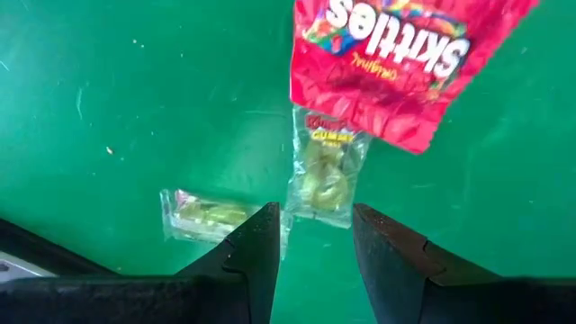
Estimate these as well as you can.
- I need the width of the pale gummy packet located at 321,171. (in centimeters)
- The width of the pale gummy packet located at 321,171 is 3.4 cm.
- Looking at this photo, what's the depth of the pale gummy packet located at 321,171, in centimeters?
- Seen from the camera, the pale gummy packet located at 321,171 lies at a depth of 14.8 cm.
